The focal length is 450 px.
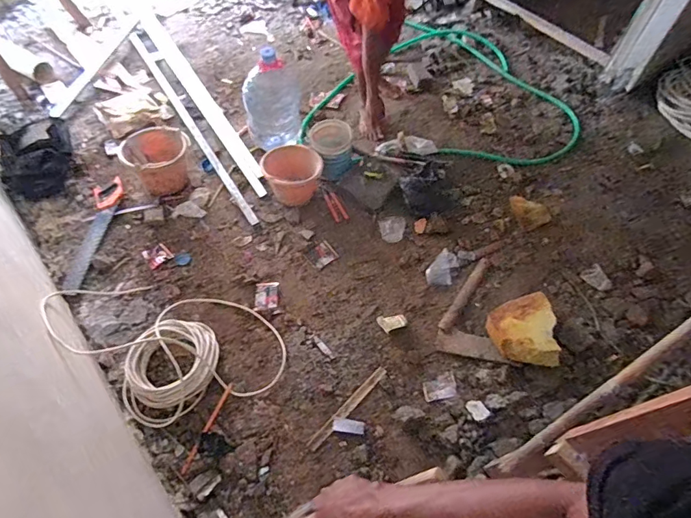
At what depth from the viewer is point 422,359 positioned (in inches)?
60.62

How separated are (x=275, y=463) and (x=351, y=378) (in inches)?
13.89

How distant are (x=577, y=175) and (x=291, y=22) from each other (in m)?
1.662

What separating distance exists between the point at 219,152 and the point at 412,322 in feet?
3.669

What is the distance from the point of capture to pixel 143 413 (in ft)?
4.705

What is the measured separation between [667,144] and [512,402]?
1319 millimetres

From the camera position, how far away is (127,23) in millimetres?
2357

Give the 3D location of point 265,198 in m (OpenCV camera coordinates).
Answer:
(-0.342, -0.259, 1.903)

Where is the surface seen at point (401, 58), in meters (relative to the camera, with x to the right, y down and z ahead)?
(0.273, -0.989, 2.227)

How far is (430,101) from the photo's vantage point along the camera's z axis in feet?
7.186

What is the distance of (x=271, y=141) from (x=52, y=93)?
45.59 inches

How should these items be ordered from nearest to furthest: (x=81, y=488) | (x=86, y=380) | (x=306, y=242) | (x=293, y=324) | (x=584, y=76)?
(x=81, y=488) < (x=86, y=380) < (x=293, y=324) < (x=306, y=242) < (x=584, y=76)

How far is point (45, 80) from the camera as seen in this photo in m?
2.161

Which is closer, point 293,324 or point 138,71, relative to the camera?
point 293,324

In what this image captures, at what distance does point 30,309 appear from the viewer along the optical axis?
47.82 inches

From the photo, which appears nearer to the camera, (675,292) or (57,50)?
(675,292)

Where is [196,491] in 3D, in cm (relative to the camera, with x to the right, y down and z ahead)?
(-44.4, 68.9, 131.2)

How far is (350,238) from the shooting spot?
1.807 meters

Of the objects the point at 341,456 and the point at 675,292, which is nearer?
the point at 341,456

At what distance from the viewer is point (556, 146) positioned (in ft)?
6.768

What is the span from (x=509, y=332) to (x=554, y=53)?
1.450 meters

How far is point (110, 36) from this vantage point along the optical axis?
2310 mm

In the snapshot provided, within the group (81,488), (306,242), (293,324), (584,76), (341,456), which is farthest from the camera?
(584,76)
